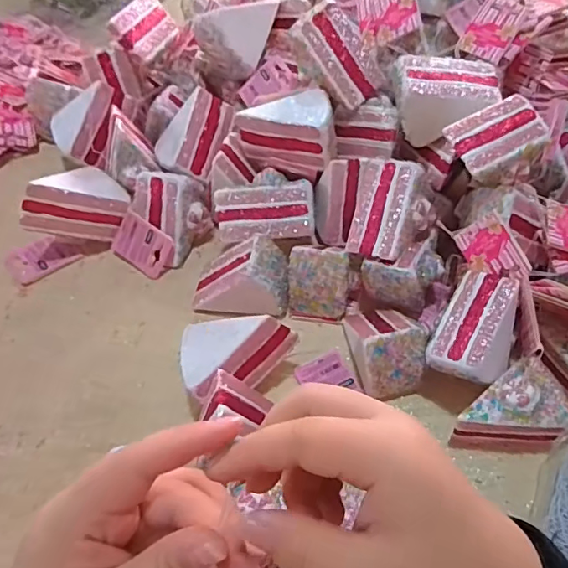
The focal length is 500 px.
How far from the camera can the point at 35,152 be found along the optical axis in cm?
67.7

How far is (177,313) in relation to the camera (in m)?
0.51

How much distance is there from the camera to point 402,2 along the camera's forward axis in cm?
50.2

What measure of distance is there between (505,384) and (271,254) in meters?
0.24

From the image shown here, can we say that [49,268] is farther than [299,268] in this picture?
Yes

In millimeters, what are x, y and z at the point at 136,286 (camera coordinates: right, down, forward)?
(-138, 5, 533)

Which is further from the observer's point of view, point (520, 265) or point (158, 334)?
point (158, 334)

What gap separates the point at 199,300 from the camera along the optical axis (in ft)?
1.66

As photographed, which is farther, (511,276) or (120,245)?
(120,245)

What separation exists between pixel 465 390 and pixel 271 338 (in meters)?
0.18

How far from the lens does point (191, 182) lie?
1.757 ft

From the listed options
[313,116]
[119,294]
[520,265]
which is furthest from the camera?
[119,294]

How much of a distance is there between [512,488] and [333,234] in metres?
0.29

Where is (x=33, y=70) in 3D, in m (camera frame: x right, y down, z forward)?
(-0.283, -0.247, 0.681)

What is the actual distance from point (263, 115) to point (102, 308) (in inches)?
9.39

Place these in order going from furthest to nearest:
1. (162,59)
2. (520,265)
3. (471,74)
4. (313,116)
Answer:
(162,59), (313,116), (471,74), (520,265)

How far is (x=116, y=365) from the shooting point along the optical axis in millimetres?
489

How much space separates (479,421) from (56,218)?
42.6 centimetres

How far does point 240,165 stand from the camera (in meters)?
0.52

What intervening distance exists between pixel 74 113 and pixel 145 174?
123mm

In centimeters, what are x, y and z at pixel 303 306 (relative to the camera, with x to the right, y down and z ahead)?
(2.2, 2.2, 47.0)

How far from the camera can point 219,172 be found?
0.50 meters

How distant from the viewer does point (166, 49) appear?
25.04 inches
